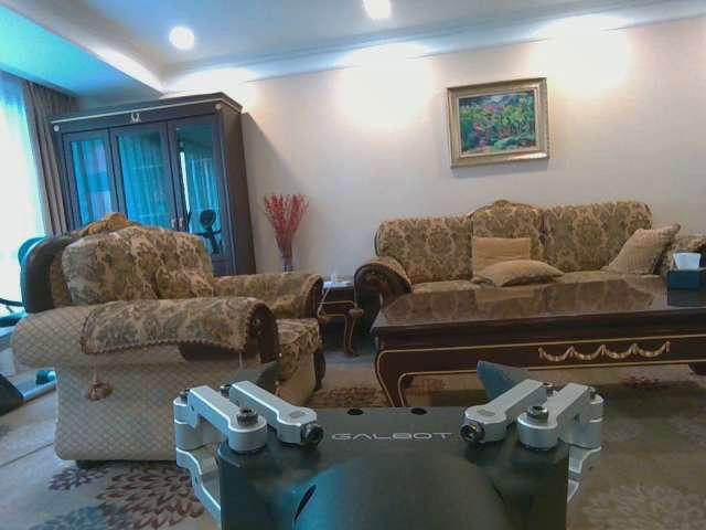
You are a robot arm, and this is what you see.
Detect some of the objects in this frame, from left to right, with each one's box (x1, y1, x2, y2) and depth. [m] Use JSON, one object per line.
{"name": "floral upholstered armchair", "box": [12, 214, 324, 460], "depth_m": 1.556}
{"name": "grey curtain", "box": [23, 81, 77, 235], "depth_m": 3.760}
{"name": "dark wooden cabinet", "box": [51, 93, 256, 275], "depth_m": 3.628}
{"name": "beige throw pillow", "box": [156, 267, 214, 299], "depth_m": 2.035}
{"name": "red dried flower", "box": [264, 193, 309, 258], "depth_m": 3.871}
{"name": "wooden side table", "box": [319, 278, 364, 357], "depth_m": 3.104}
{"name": "floral upholstered sofa", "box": [355, 200, 706, 306], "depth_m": 3.502}
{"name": "gold framed painting", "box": [447, 77, 549, 167], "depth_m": 3.655}
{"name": "beige throw pillow", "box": [472, 237, 532, 272], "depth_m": 3.346}
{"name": "beige throw pillow", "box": [473, 259, 563, 287], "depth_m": 2.833}
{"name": "beige throw pillow", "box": [603, 224, 681, 275], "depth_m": 2.907}

